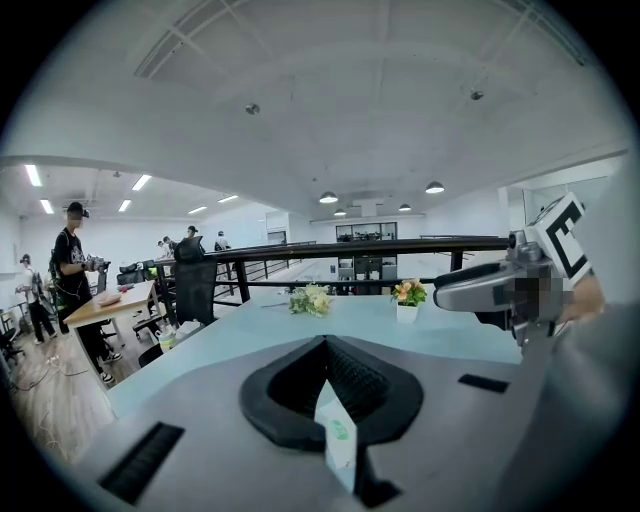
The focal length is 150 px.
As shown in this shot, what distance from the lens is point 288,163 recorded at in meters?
3.90

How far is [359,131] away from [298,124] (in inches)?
53.32

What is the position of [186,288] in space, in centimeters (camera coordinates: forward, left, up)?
(86.7, 97.6, -20.7)

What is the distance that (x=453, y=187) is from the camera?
12.217 feet

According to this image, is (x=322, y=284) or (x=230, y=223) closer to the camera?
(x=322, y=284)

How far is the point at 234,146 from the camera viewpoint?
2205mm

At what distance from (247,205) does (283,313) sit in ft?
18.09

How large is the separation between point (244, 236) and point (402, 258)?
7.26 meters

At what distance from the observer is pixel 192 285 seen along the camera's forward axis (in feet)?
2.83

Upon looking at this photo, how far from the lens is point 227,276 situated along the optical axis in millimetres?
2665

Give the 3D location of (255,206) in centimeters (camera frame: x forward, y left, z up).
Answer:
(496.3, 236.2, 190.2)

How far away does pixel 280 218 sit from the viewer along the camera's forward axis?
5441 millimetres

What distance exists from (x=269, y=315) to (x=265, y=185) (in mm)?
3773

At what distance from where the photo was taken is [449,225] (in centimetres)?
415.0

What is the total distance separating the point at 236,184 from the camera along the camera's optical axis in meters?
2.62

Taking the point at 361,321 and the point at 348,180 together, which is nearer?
the point at 361,321

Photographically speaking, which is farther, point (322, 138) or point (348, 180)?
point (348, 180)

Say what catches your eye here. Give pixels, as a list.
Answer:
- pack [339,445]
